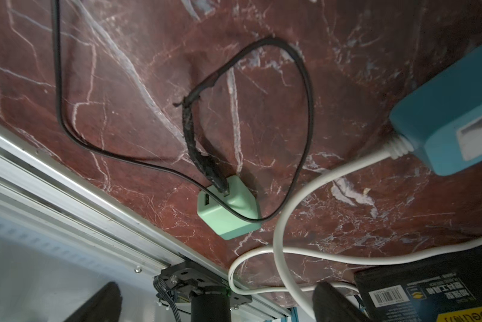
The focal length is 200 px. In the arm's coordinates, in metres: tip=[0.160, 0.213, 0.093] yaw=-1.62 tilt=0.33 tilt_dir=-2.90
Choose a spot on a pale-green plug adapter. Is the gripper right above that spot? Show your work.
Pale-green plug adapter: pixel (228, 226)
Where the gripper would land: (208, 178)
Error right in the picture ≈ 0.015 m
Error up in the picture ≈ -0.045 m
Picture right, in the arm's axes = (cos(yaw), sin(yaw)) = (cos(-1.62), sin(-1.62)) = (-0.049, -0.999)
Picture up, in the arm's axes = (-sin(yaw), cos(yaw)) = (0.999, -0.049)
Move = error right · picture right + error up · picture up = 0.015 · (-0.049, -0.999) + (-0.045) · (0.999, -0.049) = (-0.046, -0.013) m
Target = tip + move = (0.160, 0.213) + (-0.046, -0.013) = (0.114, 0.200) m
Distance to move = √((-0.046)² + (-0.013)²) = 0.048 m
Lined up (within 0.02 m)? 0.048 ≥ 0.02, so no
